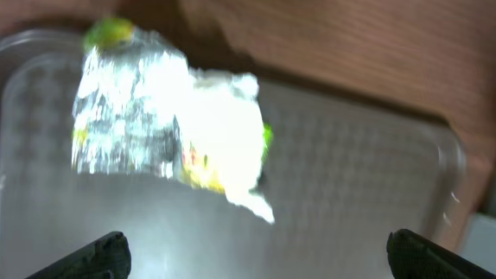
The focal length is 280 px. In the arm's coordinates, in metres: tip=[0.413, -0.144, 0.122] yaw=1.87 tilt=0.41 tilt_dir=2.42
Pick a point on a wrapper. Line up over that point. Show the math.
Wrapper: pixel (169, 124)
Where the gripper would land: (202, 162)
Error right in the picture ≈ -0.019 m
Error up in the picture ≈ 0.027 m
Picture right, in the arm's axes = (cos(yaw), sin(yaw)) = (cos(1.87), sin(1.87)) = (-0.295, 0.956)
Picture up, in the arm's axes = (-sin(yaw), cos(yaw)) = (-0.956, -0.295)
Move = error right × picture right + error up × picture up = -0.019 × (-0.295, 0.956) + 0.027 × (-0.956, -0.295) = (-0.020, -0.026) m
Target = tip + move = (0.413, -0.144) + (-0.020, -0.026) = (0.393, -0.170) m
Distance to move = √((-0.020)² + (-0.026)²) = 0.033 m
Lined up before moving (within 0.02 m)? 0.033 ≥ 0.02, so no
